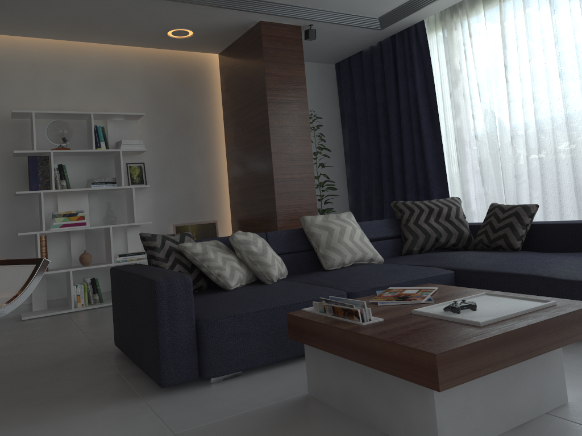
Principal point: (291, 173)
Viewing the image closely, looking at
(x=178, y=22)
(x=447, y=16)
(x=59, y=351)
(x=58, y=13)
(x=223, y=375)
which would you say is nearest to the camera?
(x=223, y=375)

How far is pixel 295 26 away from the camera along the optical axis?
4953 millimetres

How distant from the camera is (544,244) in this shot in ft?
11.5

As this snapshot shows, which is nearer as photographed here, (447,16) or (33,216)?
(33,216)

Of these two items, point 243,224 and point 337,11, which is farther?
point 243,224

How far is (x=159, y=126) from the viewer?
535 cm

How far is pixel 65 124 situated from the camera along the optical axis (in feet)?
15.1

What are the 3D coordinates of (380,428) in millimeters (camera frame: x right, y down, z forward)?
(296, 844, 1659)

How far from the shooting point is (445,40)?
16.3ft

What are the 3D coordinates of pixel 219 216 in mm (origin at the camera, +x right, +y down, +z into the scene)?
(-799, 482, 5579)

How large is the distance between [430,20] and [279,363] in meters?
3.97

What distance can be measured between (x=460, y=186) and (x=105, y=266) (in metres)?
3.48

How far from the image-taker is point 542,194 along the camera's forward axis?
4160 mm

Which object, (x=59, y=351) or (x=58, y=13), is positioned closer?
(x=59, y=351)

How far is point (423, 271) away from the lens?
308cm

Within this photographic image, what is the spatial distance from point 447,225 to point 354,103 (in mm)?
2660

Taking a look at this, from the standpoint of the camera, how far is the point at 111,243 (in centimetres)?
468

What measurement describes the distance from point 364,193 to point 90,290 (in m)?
3.19

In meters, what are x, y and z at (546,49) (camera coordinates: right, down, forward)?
(2.09, -1.02, 4.11)

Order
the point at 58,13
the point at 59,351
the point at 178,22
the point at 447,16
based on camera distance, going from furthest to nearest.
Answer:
the point at 447,16, the point at 178,22, the point at 58,13, the point at 59,351

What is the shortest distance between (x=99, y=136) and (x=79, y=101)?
1.50 ft

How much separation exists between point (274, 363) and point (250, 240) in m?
0.80

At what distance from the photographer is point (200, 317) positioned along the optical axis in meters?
2.31
